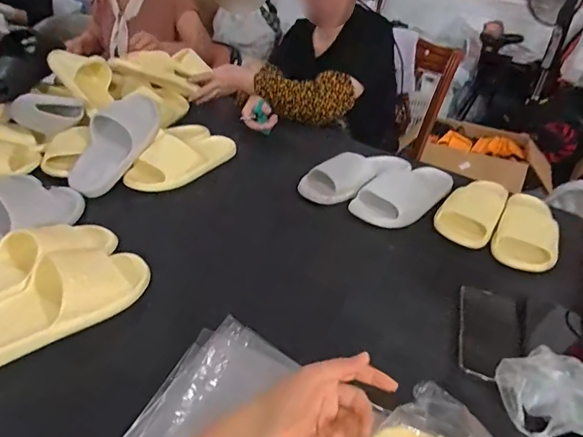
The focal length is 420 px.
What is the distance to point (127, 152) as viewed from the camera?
838 mm

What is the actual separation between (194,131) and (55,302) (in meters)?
0.592

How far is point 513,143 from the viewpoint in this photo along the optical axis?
250.5 cm

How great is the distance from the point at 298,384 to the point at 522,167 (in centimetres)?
220.2

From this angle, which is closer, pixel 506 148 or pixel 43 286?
pixel 43 286

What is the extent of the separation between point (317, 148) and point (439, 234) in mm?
553

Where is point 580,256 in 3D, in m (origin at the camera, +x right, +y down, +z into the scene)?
(0.511, 0.068, 0.747)

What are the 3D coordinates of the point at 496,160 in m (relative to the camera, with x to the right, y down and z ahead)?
(1.101, -0.312, 2.270)

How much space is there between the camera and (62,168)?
0.840 m

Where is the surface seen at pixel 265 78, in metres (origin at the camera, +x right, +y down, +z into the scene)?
(-0.072, -0.382, 1.152)

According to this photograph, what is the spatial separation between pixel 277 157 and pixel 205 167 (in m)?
0.303

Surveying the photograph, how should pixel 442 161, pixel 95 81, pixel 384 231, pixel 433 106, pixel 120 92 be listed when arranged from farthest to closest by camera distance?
pixel 442 161 > pixel 433 106 > pixel 120 92 > pixel 95 81 > pixel 384 231

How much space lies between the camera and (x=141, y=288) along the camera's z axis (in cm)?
57.6

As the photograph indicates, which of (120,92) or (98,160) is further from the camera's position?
(120,92)

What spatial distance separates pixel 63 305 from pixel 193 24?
1.436 meters

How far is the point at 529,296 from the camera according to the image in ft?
2.117

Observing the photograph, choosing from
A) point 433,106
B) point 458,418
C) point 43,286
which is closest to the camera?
point 458,418

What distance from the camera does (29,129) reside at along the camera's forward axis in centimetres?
93.6

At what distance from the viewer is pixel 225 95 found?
3.971 feet

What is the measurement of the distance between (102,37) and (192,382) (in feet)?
6.202

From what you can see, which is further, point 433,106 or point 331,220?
point 433,106

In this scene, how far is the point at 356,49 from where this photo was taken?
126.6 cm

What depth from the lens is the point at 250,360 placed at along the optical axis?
470 millimetres
